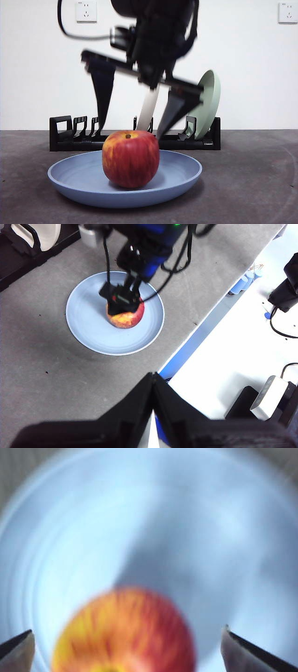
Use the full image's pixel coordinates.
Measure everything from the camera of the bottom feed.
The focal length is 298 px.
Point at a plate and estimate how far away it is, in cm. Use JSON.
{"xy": [179, 522], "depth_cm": 17.8}
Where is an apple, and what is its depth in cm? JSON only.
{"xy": [126, 661], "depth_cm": 12.9}
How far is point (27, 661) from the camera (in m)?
0.119
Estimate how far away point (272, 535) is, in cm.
16.8
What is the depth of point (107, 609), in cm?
13.5
